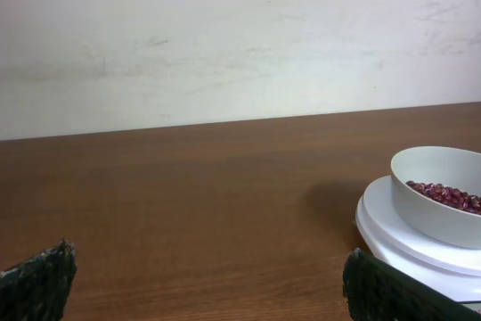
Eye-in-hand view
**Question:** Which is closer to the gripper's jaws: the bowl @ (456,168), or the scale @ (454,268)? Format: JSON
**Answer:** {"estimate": "scale"}

